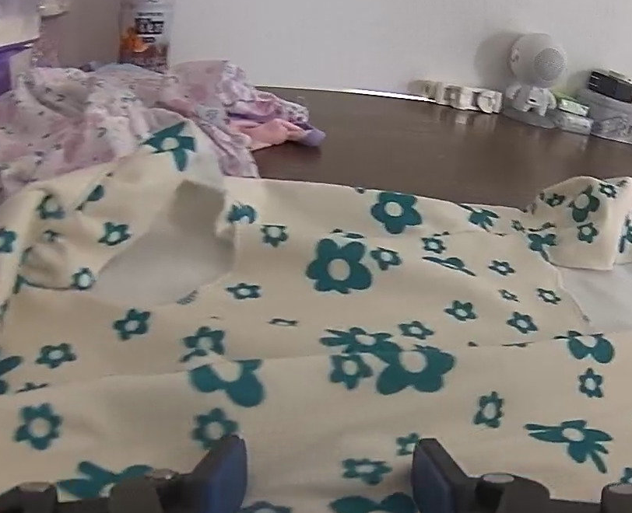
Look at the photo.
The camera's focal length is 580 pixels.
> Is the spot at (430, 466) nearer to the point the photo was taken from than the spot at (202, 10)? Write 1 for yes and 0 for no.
1
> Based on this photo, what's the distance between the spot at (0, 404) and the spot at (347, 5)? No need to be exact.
0.68 meters
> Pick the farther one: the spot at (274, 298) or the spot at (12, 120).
the spot at (12, 120)
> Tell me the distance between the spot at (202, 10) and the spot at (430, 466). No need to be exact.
0.67 meters
